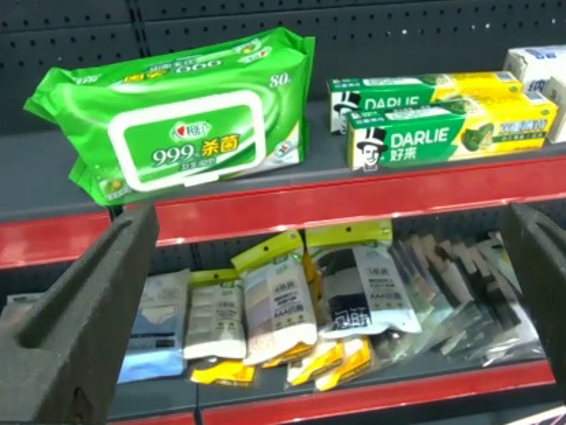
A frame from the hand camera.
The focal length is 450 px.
Suppose the image were accidentally flipped left-to-right. On which side of centre would the green wipes pack then be, left or right?
Options: right | left
Answer: right
Nudging the green wipes pack so it sits further from the image's vertical centre line means moving it which way, right or left?
Options: right | left
Answer: left
